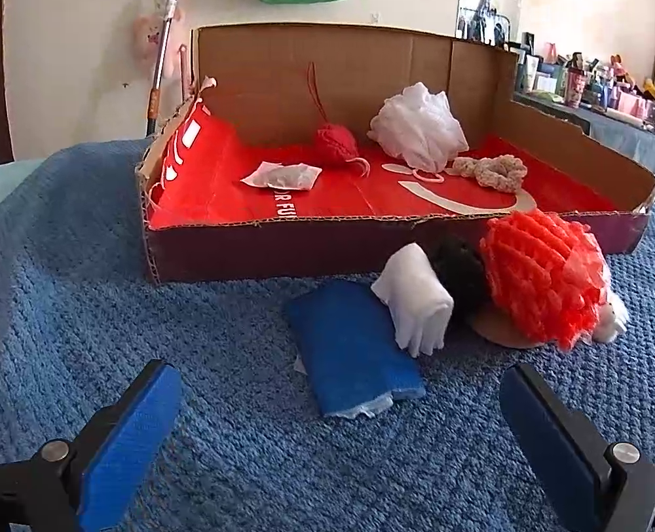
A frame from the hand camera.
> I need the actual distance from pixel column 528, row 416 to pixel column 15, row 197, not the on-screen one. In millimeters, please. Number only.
424
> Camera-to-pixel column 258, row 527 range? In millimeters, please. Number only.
103
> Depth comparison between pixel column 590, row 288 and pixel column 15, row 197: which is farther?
pixel column 15, row 197
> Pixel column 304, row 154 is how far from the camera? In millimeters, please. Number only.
404
